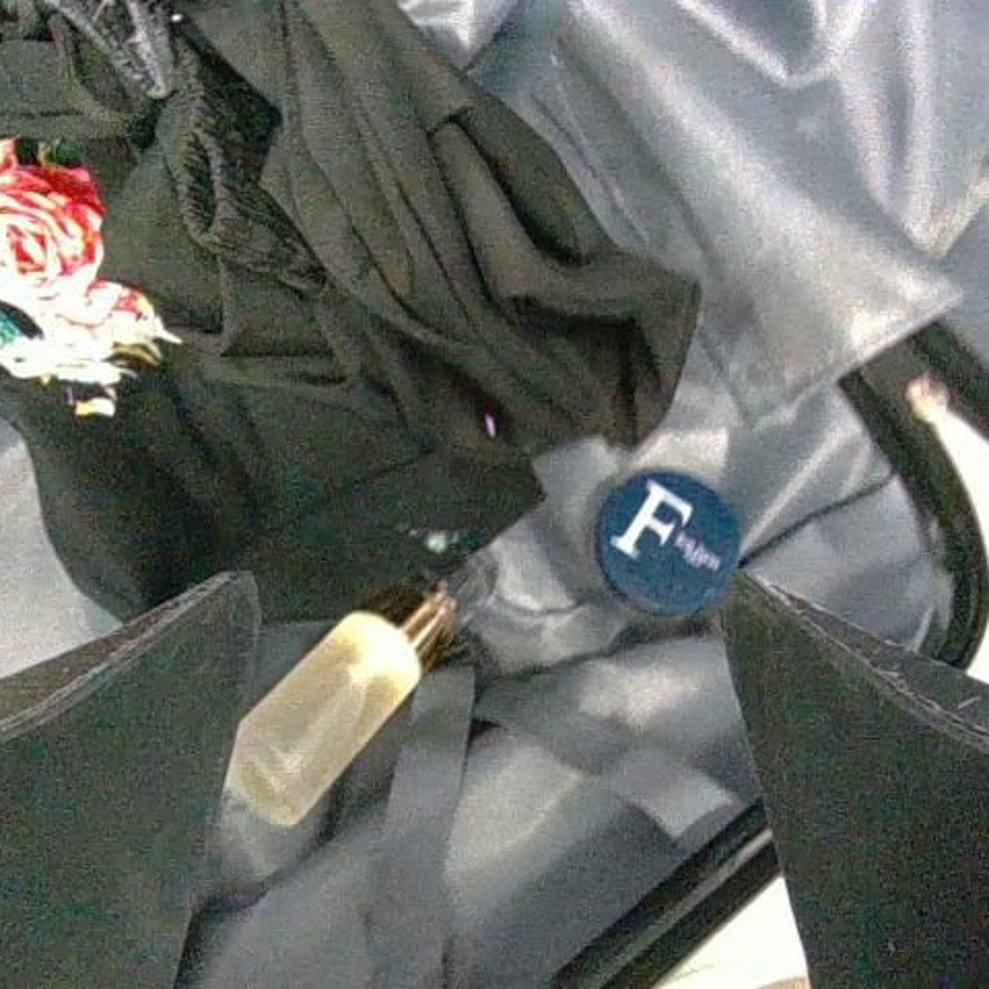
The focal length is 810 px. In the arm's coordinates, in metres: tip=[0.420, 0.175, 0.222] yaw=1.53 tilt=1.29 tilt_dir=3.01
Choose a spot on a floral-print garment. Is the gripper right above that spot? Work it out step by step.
Floral-print garment: pixel (15, 225)
Going straight down, the gripper lands at: (362, 690)
Offset right in the picture ≈ -0.143 m
Offset up in the picture ≈ 0.165 m
Picture right, in the arm's axes = (cos(yaw), sin(yaw)) = (cos(1.53), sin(1.53)) = (0.041, 0.999)
Picture up, in the arm's axes = (-sin(yaw), cos(yaw)) = (-0.999, 0.041)
Move = offset right * picture right + offset up * picture up = -0.143 * (0.041, 0.999) + 0.165 * (-0.999, 0.041) = (-0.171, -0.136) m
Goal = tip + move = (0.420, 0.175) + (-0.171, -0.136) = (0.249, 0.039) m
Length of the move = sqrt((-0.171)^2 + (-0.136)^2) = 0.218 m
Lined up (within 0.02 m)? 0.218 >= 0.02, so no
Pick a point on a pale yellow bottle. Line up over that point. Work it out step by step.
Pale yellow bottle: pixel (326, 709)
Going straight down, the gripper lands at: (362, 690)
Offset right in the picture ≈ -0.013 m
Offset up in the picture ≈ -0.008 m
Picture right, in the arm's axes = (cos(yaw), sin(yaw)) = (cos(1.53), sin(1.53)) = (0.041, 0.999)
Picture up, in the arm's axes = (-sin(yaw), cos(yaw)) = (-0.999, 0.041)
Move = offset right * picture right + offset up * picture up = -0.013 * (0.041, 0.999) + (-0.008) * (-0.999, 0.041) = (0.007, -0.013) m
Goal = tip + move = (0.420, 0.175) + (0.007, -0.013) = (0.427, 0.162) m
Length of the move = sqrt(0.007^2 + (-0.013)^2) = 0.015 m
Already lined up (within 0.02 m)? 0.015 < 0.02, so yes
